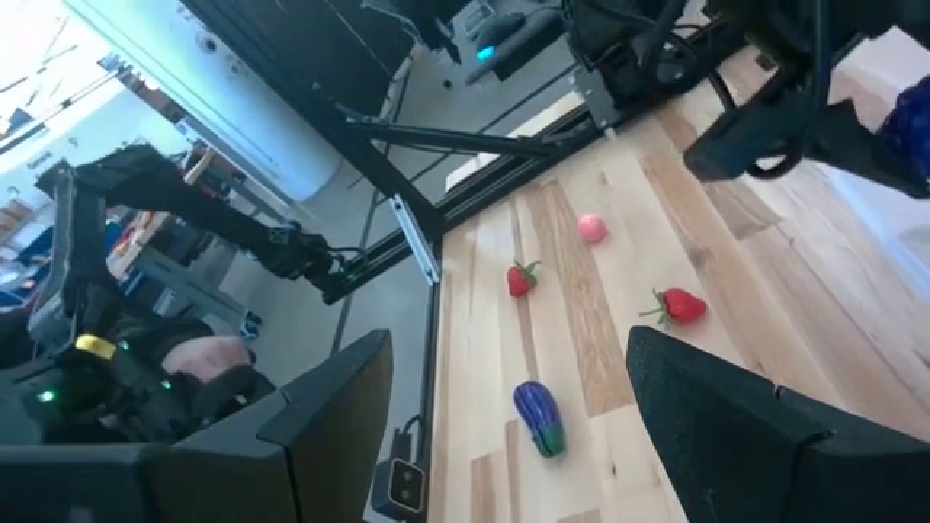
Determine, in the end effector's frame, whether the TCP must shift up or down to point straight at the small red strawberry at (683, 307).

To aim directly at the small red strawberry at (683, 307), the end effector must shift, in its own frame, down.

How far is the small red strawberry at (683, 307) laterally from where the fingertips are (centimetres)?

The off-center distance of the small red strawberry at (683, 307) from the gripper centerline is 17.2 cm right.

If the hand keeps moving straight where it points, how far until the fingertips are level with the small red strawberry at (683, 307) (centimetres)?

In the gripper's forward direction, the gap from the tips to the small red strawberry at (683, 307) measures 26.4 cm.

